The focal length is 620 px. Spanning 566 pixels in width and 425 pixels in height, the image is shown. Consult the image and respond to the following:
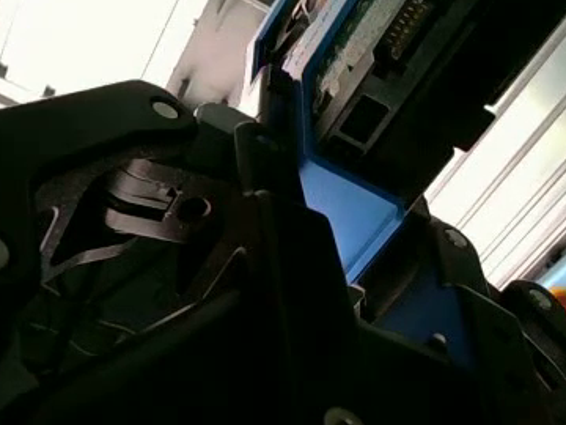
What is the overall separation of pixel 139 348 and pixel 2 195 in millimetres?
26

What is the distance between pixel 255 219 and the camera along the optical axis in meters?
0.09

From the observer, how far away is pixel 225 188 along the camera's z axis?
113 mm

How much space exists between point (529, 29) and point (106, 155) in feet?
0.26

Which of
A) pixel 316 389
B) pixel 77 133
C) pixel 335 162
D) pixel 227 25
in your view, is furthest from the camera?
pixel 227 25

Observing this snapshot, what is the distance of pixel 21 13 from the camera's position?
456 millimetres

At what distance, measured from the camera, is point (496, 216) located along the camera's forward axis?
0.55 metres

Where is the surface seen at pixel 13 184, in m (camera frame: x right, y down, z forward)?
(-0.035, -0.004, 0.080)

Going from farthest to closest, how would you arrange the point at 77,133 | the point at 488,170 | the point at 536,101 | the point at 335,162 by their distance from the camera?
the point at 488,170
the point at 536,101
the point at 335,162
the point at 77,133

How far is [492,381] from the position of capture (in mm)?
88

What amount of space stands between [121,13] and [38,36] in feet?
0.23

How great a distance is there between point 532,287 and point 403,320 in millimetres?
31

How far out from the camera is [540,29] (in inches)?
4.51

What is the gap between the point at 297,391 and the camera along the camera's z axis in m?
0.07

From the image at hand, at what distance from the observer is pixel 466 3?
11.5cm

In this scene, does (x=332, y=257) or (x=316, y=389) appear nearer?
(x=316, y=389)

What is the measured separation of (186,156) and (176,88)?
1.259 feet

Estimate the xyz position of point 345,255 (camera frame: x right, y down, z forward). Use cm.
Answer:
(1.4, 0.9, 13.8)

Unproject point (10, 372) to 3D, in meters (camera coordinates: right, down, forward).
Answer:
(-0.031, 0.018, 0.071)

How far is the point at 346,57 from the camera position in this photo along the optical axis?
0.456ft

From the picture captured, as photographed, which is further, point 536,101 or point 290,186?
point 536,101

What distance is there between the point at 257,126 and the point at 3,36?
16.55 inches
